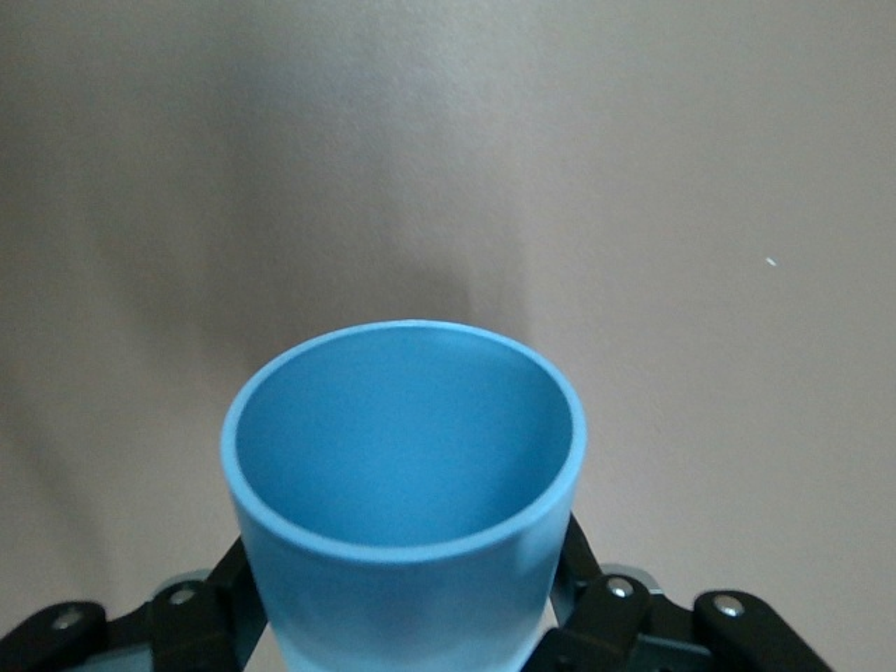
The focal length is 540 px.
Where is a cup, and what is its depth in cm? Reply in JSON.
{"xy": [402, 455], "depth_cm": 16.2}
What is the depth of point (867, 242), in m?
0.207
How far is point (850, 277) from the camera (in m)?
0.207
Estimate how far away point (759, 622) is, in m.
0.098
